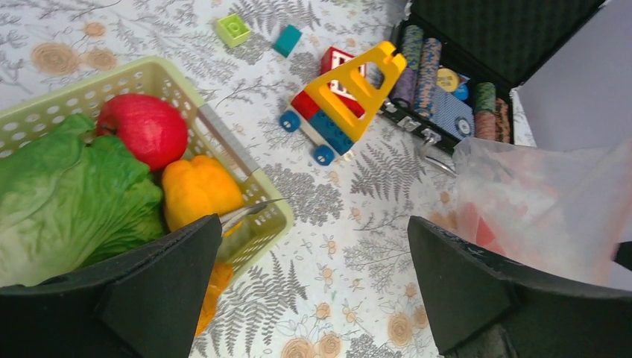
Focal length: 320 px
Prompt: I need to know which is nearer the camera, the block vehicle at (319, 113) or the yellow pepper at (203, 193).
Response: yellow pepper

Prompt: More than 50mm wide: is that true of the block vehicle at (319, 113)? Write 1 for yes and 0 for no.
Response: 1

Prompt: What distance separates the yellow pepper at (203, 193) from the block vehicle at (319, 113) (millimeters)? Leave out the unit.
Response: 187

Prompt: Confirm or deny: the red fruit at (138, 117) is wider than 30mm. Write 1 for yes and 0 for no.
Response: 1

